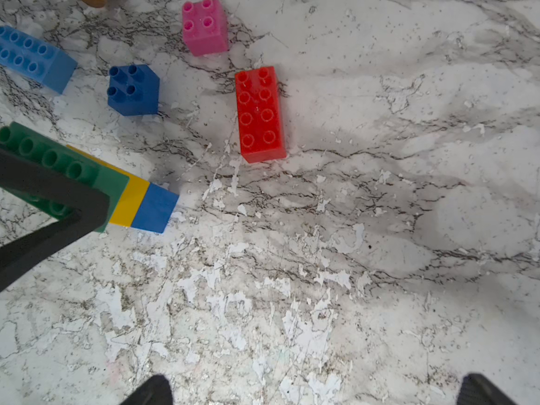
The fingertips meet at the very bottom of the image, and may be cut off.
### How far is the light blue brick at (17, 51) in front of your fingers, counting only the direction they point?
23.7cm

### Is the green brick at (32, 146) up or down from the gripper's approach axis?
Up

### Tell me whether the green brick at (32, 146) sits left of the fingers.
Yes

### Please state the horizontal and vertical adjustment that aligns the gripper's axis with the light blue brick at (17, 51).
25.3cm to the left, then 8.7cm up

